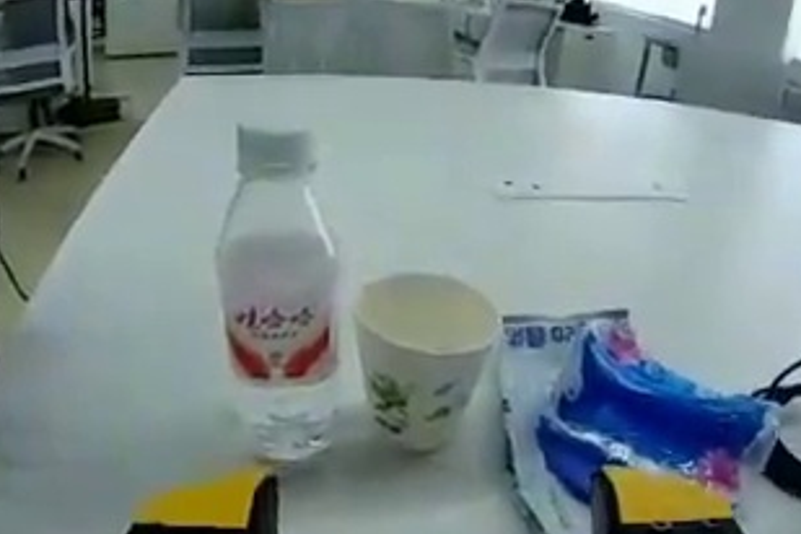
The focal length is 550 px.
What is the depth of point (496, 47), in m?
2.63
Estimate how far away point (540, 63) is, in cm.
279.7
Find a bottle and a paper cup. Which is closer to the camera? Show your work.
Bottle: at (278, 268), depth ≈ 21.5 cm
Paper cup: at (429, 327), depth ≈ 28.7 cm
Comparison: 21.5 < 28.7
Closer to the camera: bottle
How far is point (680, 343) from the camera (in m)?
0.40
